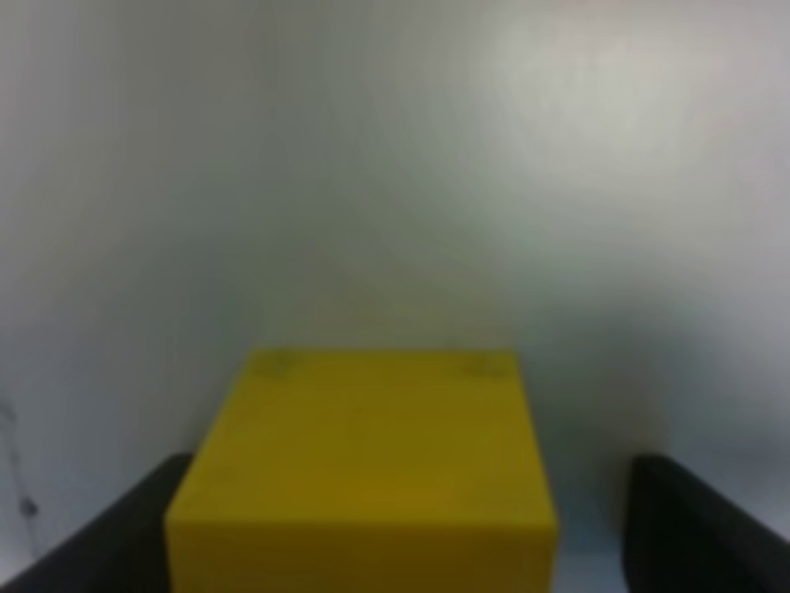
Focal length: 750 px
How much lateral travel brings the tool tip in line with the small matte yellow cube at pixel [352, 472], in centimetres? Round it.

1cm to the left

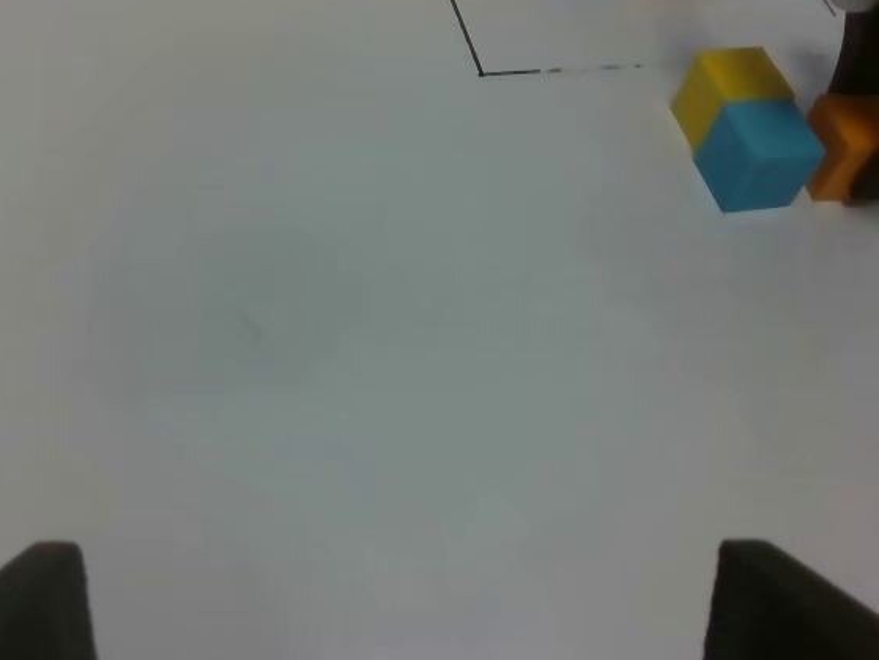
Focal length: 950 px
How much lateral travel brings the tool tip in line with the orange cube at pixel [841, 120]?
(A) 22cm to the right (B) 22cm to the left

A

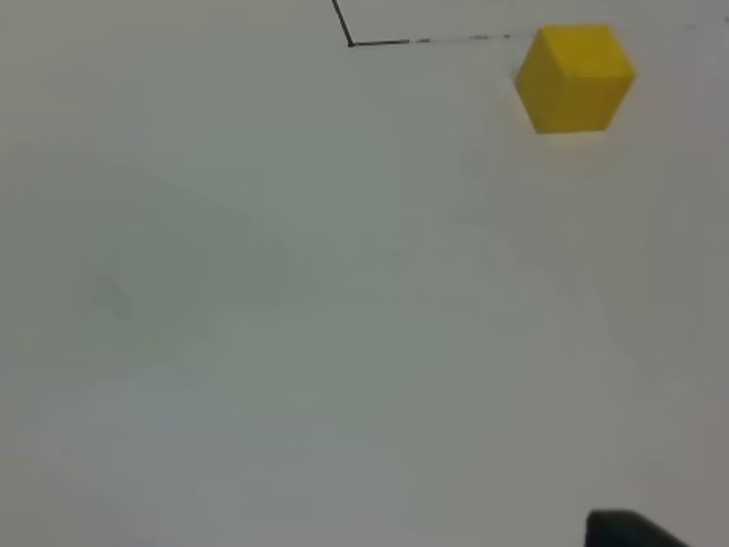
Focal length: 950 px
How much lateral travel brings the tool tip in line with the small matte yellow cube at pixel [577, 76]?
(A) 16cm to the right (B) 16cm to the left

A

